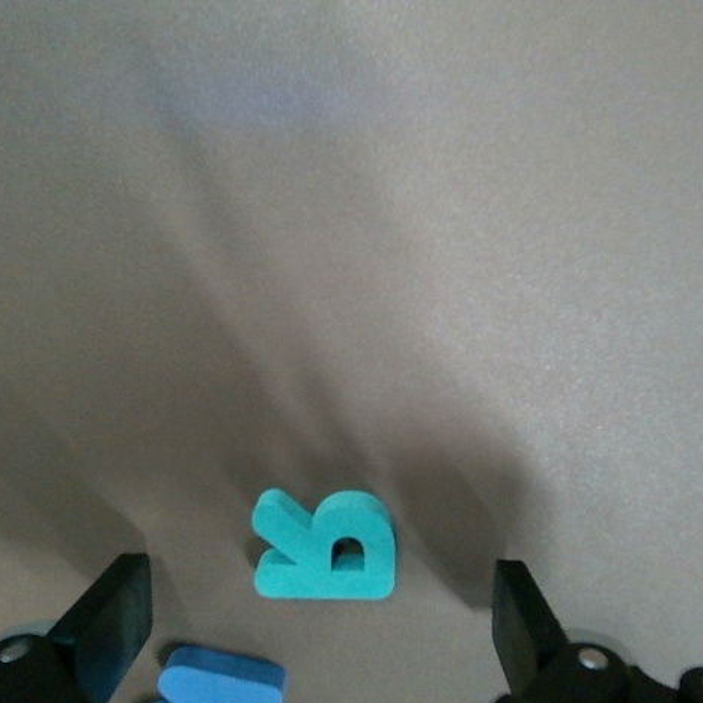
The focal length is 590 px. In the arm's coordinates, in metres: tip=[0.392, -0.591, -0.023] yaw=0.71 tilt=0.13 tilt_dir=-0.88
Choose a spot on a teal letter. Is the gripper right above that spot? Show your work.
Teal letter: at (324, 545)
Where the gripper would land: (323, 588)
Error right in the picture ≈ 0.002 m
Error up in the picture ≈ 0.024 m
Picture right, in the arm's axes = (cos(yaw), sin(yaw)) = (cos(0.71), sin(0.71)) = (0.758, 0.652)
Picture up, in the arm's axes = (-sin(yaw), cos(yaw)) = (-0.652, 0.758)
Move = error right × picture right + error up × picture up = 0.002 × (0.758, 0.652) + 0.024 × (-0.652, 0.758) = (-0.014, 0.019) m
Goal = tip + move = (0.392, -0.591) + (-0.014, 0.019) = (0.378, -0.572) m
Length of the move = √((-0.014)² + 0.019²) = 0.024 m
Lined up (within 0.02 m)? 0.024 ≥ 0.02, so no
